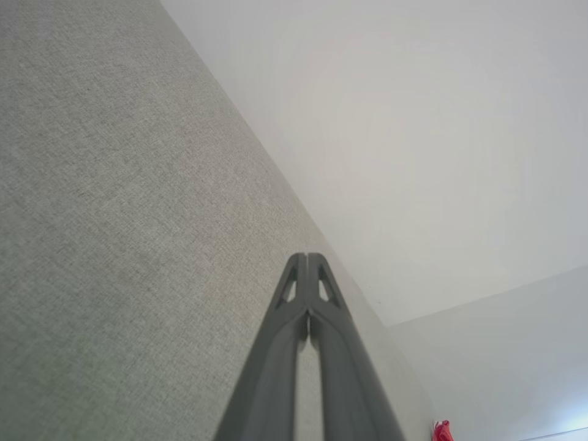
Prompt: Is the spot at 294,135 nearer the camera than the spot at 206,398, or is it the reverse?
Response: the spot at 206,398

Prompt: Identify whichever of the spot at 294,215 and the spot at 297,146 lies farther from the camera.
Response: the spot at 297,146

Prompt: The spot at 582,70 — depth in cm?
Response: 38.6 centimeters

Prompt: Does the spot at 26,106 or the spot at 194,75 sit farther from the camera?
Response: the spot at 194,75

